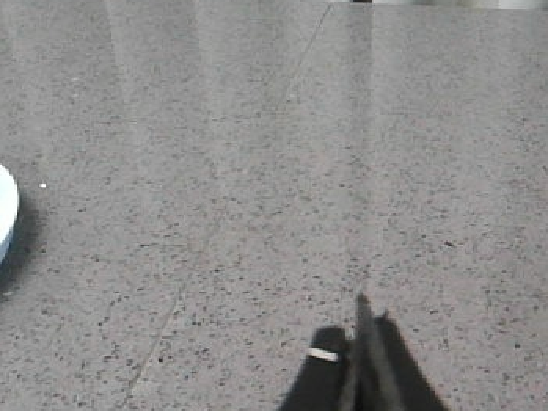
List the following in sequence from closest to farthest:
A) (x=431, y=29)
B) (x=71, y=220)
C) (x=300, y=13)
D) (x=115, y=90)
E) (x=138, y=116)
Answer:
(x=71, y=220) < (x=138, y=116) < (x=115, y=90) < (x=431, y=29) < (x=300, y=13)

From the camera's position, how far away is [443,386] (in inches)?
12.26

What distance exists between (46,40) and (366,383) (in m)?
0.61

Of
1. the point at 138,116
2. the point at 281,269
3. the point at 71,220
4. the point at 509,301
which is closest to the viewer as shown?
the point at 509,301

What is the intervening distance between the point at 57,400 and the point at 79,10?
465 millimetres

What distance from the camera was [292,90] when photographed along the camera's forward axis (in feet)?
1.80

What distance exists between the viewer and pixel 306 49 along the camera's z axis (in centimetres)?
61.1

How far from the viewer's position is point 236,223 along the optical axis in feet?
1.36

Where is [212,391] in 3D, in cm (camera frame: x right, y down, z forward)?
(-2.4, 7.4, 31.7)

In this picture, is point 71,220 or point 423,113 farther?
point 423,113

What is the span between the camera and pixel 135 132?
50.5 cm

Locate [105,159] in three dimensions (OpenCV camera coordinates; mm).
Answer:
(-101, -28, 478)

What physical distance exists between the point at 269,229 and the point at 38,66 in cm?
28.6

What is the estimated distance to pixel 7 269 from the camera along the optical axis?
395 millimetres

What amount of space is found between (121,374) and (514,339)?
0.17 meters

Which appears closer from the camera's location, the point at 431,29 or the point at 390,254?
the point at 390,254

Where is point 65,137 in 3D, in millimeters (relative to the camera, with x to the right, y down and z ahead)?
(-132, -44, 506)

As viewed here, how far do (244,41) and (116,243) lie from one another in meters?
0.28

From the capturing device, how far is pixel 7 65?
1.991ft

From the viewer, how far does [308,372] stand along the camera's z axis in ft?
0.32

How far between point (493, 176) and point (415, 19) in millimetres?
259

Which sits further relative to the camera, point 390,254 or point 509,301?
point 390,254

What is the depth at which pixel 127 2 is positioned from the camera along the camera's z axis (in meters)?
0.72
